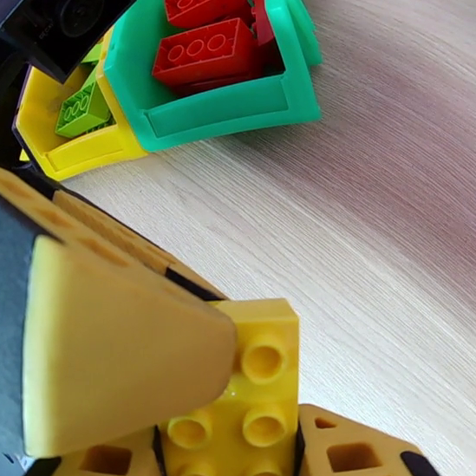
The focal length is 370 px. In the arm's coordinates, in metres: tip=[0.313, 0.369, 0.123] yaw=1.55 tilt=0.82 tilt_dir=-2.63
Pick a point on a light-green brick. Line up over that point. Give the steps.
Light-green brick: pixel (83, 107)
Where the gripper would land: (234, 423)
Gap right in the picture ≈ -0.169 m
Gap up in the picture ≈ 0.192 m
Picture right, in the arm's axes = (cos(yaw), sin(yaw)) = (cos(1.55), sin(1.55)) = (0.021, 1.000)
Picture up, in the arm's axes = (-sin(yaw), cos(yaw)) = (-1.000, 0.021)
Move = gap right × picture right + gap up × picture up = -0.169 × (0.021, 1.000) + 0.192 × (-1.000, 0.021) = (-0.196, -0.165) m
Target = tip + move = (0.313, 0.369) + (-0.196, -0.165) = (0.117, 0.204) m
Length of the move = √((-0.196)² + (-0.165)²) = 0.256 m
Already lined up (within 0.02 m)? 0.256 ≥ 0.02, so no
